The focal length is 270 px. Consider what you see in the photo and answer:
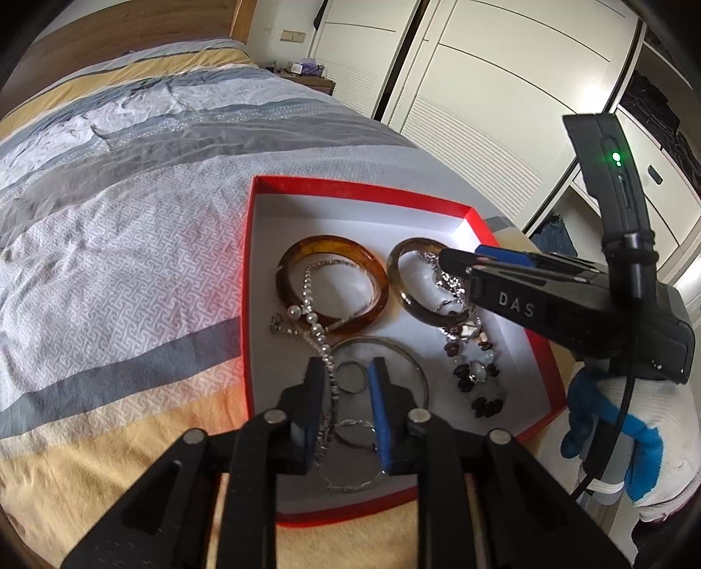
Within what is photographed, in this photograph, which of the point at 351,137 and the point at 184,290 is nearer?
the point at 184,290

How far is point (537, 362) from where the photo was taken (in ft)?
0.552

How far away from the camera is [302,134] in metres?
0.324

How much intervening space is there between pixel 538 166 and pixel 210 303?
1.049 m

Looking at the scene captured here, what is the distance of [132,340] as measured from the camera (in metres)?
0.116

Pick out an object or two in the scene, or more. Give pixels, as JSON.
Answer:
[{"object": "darker brown bangle", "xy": [398, 282]}, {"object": "amber bangle", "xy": [307, 252]}, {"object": "dark bead bracelet", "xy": [476, 377]}]

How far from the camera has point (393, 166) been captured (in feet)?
1.048

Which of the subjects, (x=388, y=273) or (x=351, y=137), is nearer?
(x=388, y=273)

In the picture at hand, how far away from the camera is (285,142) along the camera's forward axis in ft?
0.949

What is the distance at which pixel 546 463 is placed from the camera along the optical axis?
0.432ft

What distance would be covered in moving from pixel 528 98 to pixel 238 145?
0.997m

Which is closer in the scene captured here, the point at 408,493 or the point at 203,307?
the point at 408,493

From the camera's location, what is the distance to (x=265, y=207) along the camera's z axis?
0.191 meters

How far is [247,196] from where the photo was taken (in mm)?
207

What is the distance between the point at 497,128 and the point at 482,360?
1006 mm

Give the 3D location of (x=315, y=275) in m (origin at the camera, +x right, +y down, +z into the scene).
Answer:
(-0.021, -0.013, 0.180)

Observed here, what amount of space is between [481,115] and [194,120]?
39.26 inches

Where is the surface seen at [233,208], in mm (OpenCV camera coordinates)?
(-90, -68, 194)
